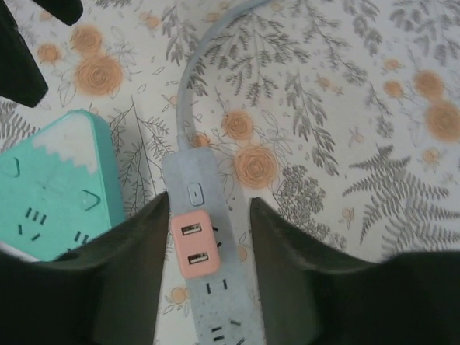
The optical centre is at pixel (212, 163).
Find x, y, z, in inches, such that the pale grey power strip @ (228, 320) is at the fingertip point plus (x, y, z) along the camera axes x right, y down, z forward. (0.5, 3.8, 2.9)
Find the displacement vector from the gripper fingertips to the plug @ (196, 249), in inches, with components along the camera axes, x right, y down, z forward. (-0.3, 1.4, 1.6)
